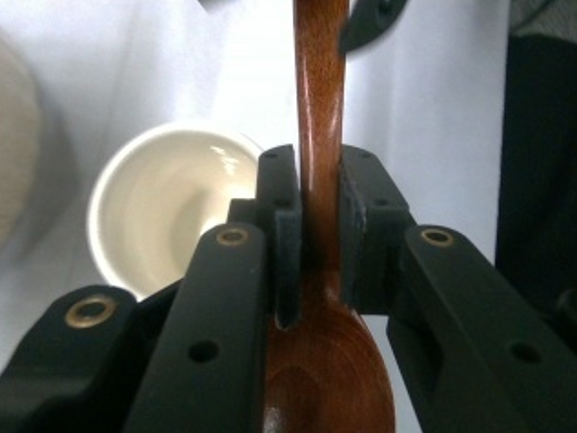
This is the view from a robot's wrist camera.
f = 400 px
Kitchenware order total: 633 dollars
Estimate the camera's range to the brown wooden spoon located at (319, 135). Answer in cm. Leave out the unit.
9.6
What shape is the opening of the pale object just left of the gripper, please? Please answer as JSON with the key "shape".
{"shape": "round"}
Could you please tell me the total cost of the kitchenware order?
633 dollars
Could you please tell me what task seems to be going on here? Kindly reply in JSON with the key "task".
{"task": "gripping a wooden spoon by its handle"}
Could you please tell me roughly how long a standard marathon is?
A standard marathon is about 42.2 kilometres long.
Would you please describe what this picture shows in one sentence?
A black gripper holds the handle of a glossy brown wooden spoon above a white surface, with a cream-white cup beside it.
